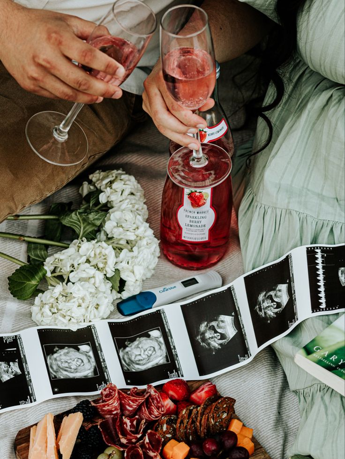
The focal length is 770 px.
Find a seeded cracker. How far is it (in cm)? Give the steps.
Pixel: (203, 410)
Opposite edges: (198, 434), (212, 395)
Apparent size = √((212 − 198)² + (434 − 395)²) = 41 px
Actual size ≈ 4.9 cm
Depth = focal length × actual size ÷ apparent size = 770 × 4.9 ÷ 41 = 92.0 cm
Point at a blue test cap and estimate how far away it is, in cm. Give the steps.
Pixel: (137, 303)
Opposite edges: (118, 310), (156, 296)
Apparent size = √((156 − 118)² + (310 − 296)²) = 40 px
Actual size ≈ 5.5 cm
Depth = focal length × actual size ÷ apparent size = 770 × 5.5 ÷ 40 = 105.9 cm
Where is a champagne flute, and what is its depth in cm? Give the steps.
Pixel: (191, 90)
Opposite edges: (183, 4), (201, 187)
Apparent size = √((201 − 183)² + (187 − 4)²) = 184 px
Actual size ≈ 19.5 cm
Depth = focal length × actual size ÷ apparent size = 770 × 19.5 ÷ 184 = 81.6 cm
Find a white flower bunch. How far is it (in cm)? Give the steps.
Pixel: (100, 257)
Opposite edges: (61, 325), (141, 188)
Apparent size = √((141 − 61)² + (325 − 188)²) = 159 px
Actual size ≈ 20.9 cm
Depth = focal length × actual size ÷ apparent size = 770 × 20.9 ÷ 159 = 101.2 cm
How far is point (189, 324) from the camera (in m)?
1.002
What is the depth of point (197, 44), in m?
0.799
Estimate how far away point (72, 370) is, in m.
0.985
